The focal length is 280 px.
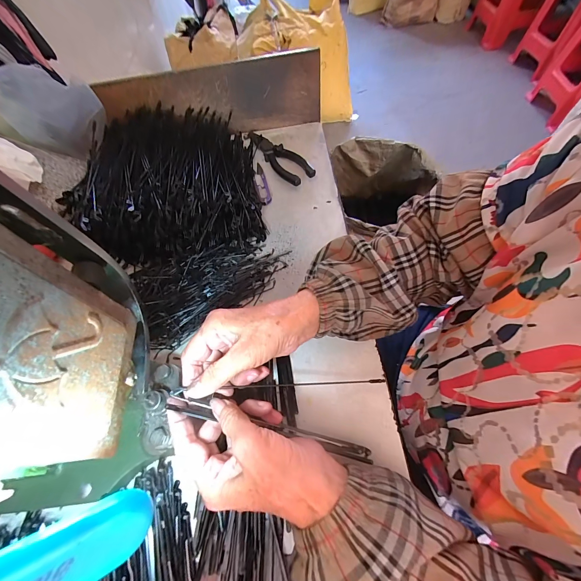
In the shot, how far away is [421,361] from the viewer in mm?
361

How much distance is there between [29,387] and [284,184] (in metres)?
0.421

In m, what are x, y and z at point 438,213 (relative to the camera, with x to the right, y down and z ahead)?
(0.148, -0.076, 0.278)

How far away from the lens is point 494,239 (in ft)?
0.812

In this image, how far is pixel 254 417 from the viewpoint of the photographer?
0.824 feet

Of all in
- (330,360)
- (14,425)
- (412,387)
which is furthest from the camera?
(412,387)

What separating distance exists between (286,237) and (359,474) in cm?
29.9

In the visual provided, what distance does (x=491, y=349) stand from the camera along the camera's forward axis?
0.234m

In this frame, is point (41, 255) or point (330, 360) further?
point (330, 360)

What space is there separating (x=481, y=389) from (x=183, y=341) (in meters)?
0.321

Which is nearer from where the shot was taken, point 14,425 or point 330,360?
point 14,425

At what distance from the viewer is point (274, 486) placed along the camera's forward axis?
189mm

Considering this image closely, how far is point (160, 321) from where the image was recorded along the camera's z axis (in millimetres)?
349

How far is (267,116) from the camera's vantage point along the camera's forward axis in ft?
1.741

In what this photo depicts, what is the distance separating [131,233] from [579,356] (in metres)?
0.461

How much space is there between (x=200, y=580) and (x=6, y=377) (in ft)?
0.842

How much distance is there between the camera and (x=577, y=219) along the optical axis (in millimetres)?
179

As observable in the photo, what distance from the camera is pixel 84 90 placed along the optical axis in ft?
1.344

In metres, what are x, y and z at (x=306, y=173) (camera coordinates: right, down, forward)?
(0.025, -0.192, 0.457)

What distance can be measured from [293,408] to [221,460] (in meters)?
0.096

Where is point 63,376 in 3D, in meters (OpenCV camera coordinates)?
(-0.106, 0.040, 0.130)

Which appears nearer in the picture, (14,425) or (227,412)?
(14,425)

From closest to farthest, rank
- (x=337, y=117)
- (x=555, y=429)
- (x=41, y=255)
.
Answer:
(x=41, y=255), (x=555, y=429), (x=337, y=117)
